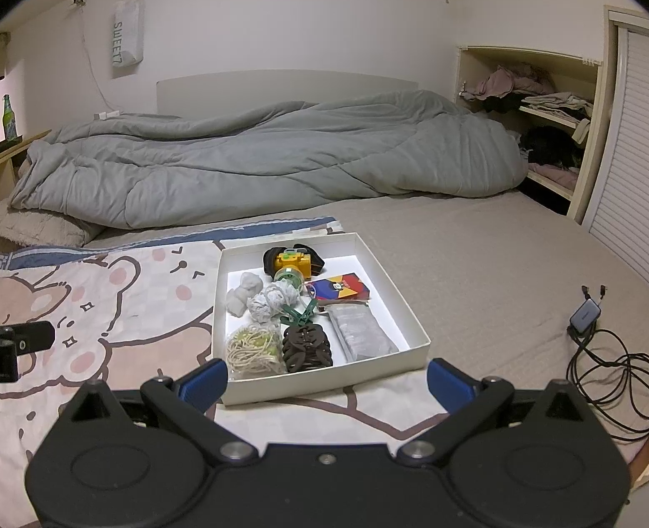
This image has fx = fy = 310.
Please report how much more distance separates the camera from pixel column 313, row 106 than from pixel column 430, row 174.
[A] 27cm
[B] 17cm
Answer: B
Please report how much more distance separates the camera from pixel column 456, row 112 than from pixel column 137, row 380.
[A] 139cm
[B] 81cm
Answer: B
Please report how much more distance separates the camera from pixel column 127, row 349 than from pixel column 280, row 428.
[A] 16cm
[B] 8cm
Answer: B
Find the distance between pixel column 128, row 371 and pixel column 280, row 428.
[A] 8cm
[B] 24cm
[C] 14cm
Answer: B
Pixel column 128, row 371 — depth?
[A] 78cm
[B] 36cm
Answer: B
How far is it from pixel column 127, row 349 over to pixel column 313, row 106?
[A] 60cm
[B] 103cm
Answer: B
how far between pixel column 137, row 380 and pixel column 430, row 174
[A] 171cm
[B] 92cm
Answer: B
